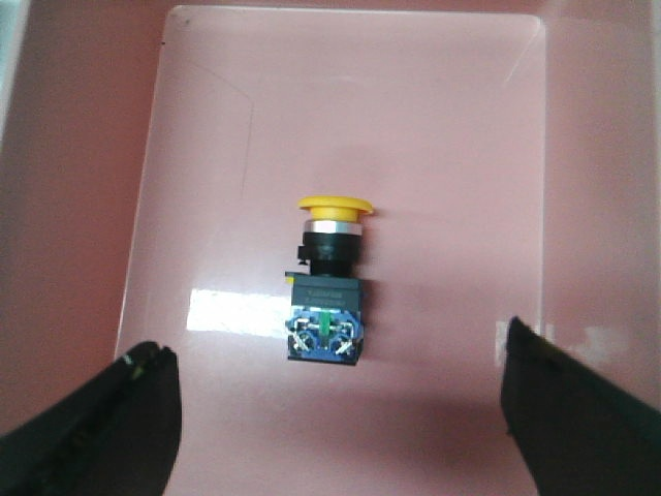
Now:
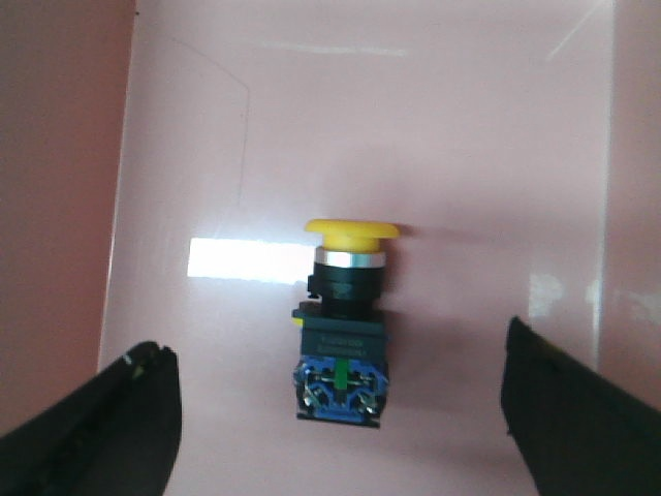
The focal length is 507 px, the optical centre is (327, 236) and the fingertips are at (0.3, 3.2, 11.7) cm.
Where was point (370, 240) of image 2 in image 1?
[349, 210]
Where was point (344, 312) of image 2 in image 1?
[327, 271]
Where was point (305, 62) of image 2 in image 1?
[301, 80]
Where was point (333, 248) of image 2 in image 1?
[319, 218]
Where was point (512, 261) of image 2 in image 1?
[470, 237]
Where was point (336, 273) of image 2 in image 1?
[321, 238]
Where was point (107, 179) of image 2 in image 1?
[133, 175]
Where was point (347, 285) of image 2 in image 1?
[330, 247]
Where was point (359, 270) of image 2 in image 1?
[340, 235]
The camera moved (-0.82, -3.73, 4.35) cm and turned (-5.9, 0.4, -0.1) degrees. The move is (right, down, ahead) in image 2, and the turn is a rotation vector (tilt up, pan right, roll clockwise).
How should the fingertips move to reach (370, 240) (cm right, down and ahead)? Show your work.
In image 1: (349, 210)
Lens distortion: small
Without the rotation = (349, 210) rotated by (5.9, -0.4, 0.1) degrees = (346, 157)
Shift in y = 157 − 240 = -83 px
Pixels from centre = 157 − 236 = -79 px
Depth = (focal length × move down − pixels from centre × move ahead) / shift = (507 × (-3.73) − (-79) × 4.35) / (-83) = (-1891.11 − (-343.65)) / (-83) = -1547.46 / (-83) = 18.6 cm
Right of the camera = (x − centre x) × depth / focal length = (370 − 327) × 18.6 / 507 = 1.6 cm
Down from the camera = (y − centre y) × depth / focal length = (240 − 236) × 18.6 / 507 = 0.1 cm
Offset = (right, down, depth) − fingertips = (1.6, 0.1, 18.6) − (0.3, 3.2, 11.7) = (1.3, -3.1, 6.9) cm
Would the fingertips close on that exact spot? no
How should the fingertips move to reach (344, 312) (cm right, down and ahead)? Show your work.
In image 1: (327, 271)
Lens distortion: small
Without the rotation = (327, 271) rotated by (5.9, -0.4, 0.1) degrees = (323, 219)
Shift in y = 219 − 312 = -93 px
Pixels from centre = 219 − 236 = -17 px
Depth = (focal length × move down − pixels from centre × move ahead) / shift = (507 × (-3.73) − (-17) × 4.35) / (-93) = (-1891.11 − (-73.95)) / (-93) = -1817.16 / (-93) = 19.5 cm
Right of the camera = (x − centre x) × depth / focal length = (344 − 327) × 19.5 / 507 = 0.7 cm
Down from the camera = (y − centre y) × depth / focal length = (312 − 236) × 19.5 / 507 = 2.9 cm
Offset = (right, down, depth) − fingertips = (0.7, 2.9, 19.5) − (0.3, 3.2, 11.7) = (0.4, -0.3, 7.8) cm
Would the fingertips close on that exact spot? no
